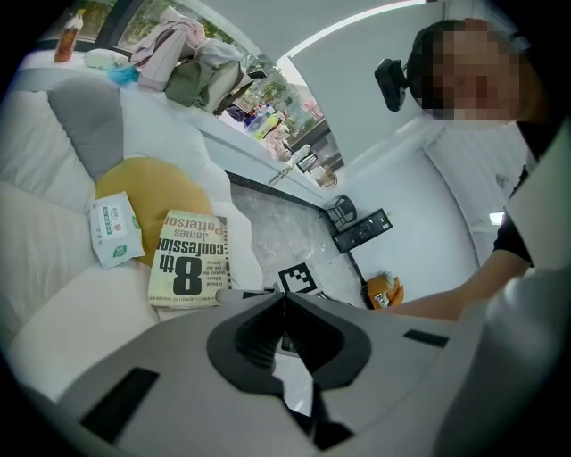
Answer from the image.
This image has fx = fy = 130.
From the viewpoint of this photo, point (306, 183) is 151.9 cm away.
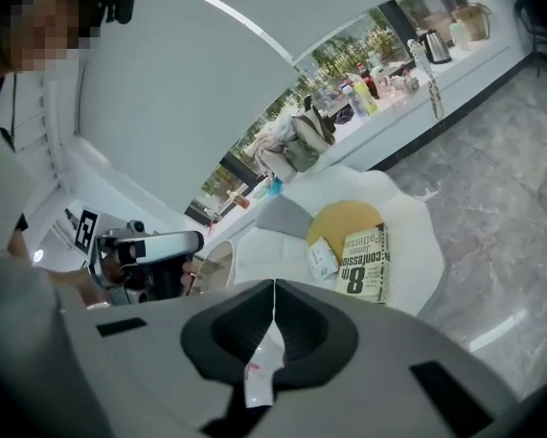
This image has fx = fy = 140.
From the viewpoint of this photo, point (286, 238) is 78.3 cm away.
